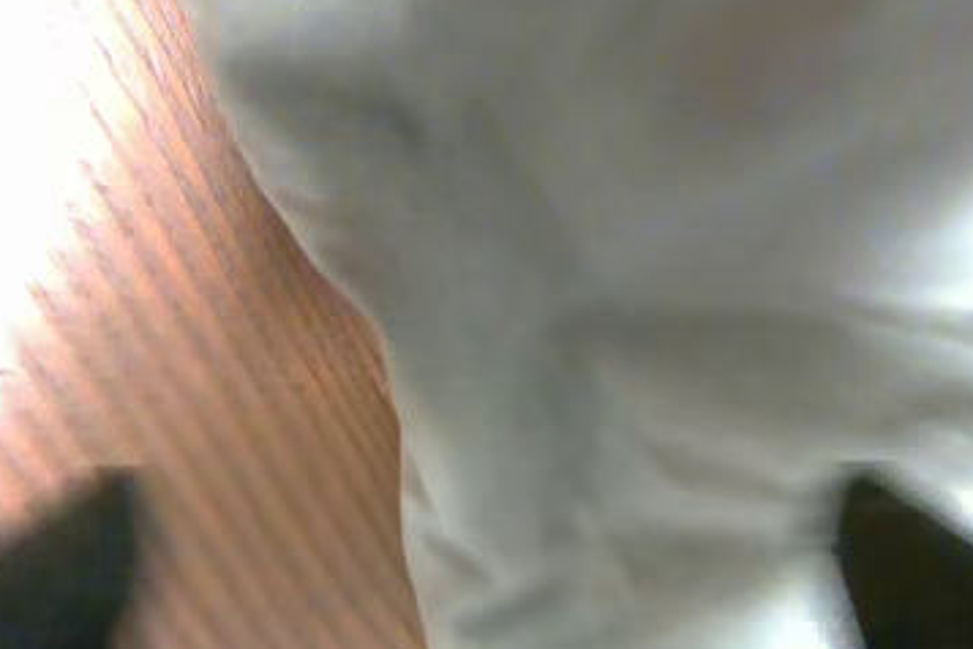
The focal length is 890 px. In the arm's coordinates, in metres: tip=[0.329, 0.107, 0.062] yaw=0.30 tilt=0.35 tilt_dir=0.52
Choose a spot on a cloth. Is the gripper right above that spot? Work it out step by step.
Cloth: pixel (947, 274)
Where the gripper would land: (344, 233)
Gap right in the picture: about 0.111 m
Gap up in the picture: about -0.011 m
Picture right, in the arm's axes = (cos(yaw), sin(yaw)) = (cos(0.30), sin(0.30)) = (0.955, 0.296)
Picture up, in the arm's axes = (-sin(yaw), cos(yaw)) = (-0.296, 0.955)
Move = gap right * picture right + gap up * picture up = 0.111 * (0.955, 0.296) + (-0.011) * (-0.296, 0.955) = (0.109, 0.022) m
Target = tip + move = (0.329, 0.107) + (0.109, 0.022) = (0.438, 0.129) m
Length of the move = sqrt(0.109^2 + 0.022^2) = 0.111 m
Lined up (within 0.02 m)? 0.111 >= 0.02, so no
